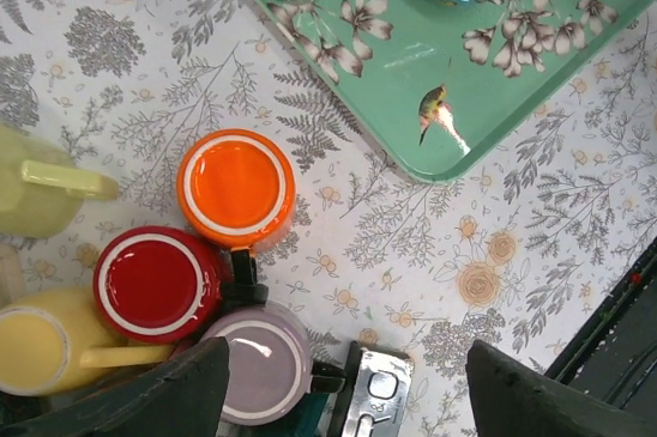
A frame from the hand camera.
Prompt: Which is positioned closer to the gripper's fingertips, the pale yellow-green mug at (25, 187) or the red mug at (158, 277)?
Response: red mug

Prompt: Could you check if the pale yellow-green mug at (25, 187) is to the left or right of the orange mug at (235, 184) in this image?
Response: left

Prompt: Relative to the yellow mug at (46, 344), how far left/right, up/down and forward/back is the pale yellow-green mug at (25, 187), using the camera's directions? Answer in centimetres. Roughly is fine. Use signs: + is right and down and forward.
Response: [-3, -10, +2]

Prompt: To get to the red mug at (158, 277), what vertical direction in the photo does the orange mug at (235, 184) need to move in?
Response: down

